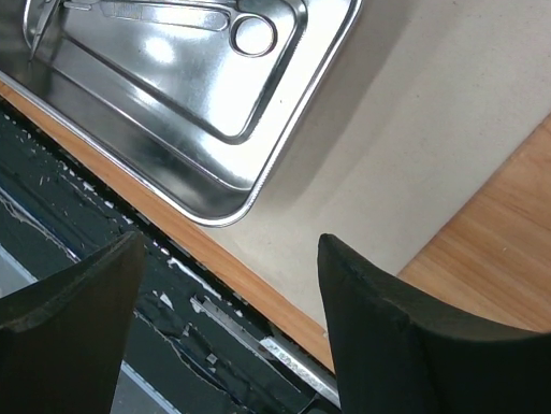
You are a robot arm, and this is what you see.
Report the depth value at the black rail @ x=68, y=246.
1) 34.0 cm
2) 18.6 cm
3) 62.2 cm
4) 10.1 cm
1
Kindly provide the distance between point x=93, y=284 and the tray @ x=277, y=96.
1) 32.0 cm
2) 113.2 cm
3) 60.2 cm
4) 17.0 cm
4
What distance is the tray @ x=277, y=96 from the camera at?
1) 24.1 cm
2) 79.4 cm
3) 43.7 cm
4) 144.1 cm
1
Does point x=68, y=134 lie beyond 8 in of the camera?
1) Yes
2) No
1
